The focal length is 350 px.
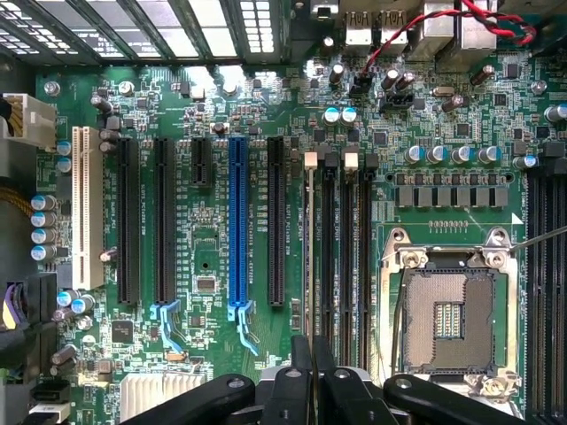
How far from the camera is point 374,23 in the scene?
0.179 meters

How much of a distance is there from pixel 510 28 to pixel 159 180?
0.674ft

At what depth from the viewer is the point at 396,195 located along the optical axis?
7.62 inches

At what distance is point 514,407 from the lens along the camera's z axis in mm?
190

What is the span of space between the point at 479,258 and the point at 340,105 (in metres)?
0.115

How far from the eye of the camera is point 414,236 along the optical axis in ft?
0.634

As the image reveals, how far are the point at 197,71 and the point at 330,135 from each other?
83 mm

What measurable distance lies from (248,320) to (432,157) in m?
0.135

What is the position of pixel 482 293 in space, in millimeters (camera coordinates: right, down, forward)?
(111, 43, 192)

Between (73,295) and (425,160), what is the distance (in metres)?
0.208

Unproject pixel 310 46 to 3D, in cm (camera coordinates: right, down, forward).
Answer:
(1.5, -9.5, 19.3)

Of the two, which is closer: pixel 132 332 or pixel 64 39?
pixel 64 39

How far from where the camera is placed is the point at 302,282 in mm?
194

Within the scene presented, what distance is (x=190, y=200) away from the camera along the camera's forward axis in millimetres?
195

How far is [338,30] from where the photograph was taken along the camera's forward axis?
18.5 centimetres

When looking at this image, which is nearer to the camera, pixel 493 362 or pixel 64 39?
pixel 64 39

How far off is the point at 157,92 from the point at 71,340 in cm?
14.9

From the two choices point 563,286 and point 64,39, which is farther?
point 563,286

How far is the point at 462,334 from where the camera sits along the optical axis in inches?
7.56

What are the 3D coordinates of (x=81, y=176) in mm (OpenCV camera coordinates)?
(-106, -21, 181)

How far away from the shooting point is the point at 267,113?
0.638ft
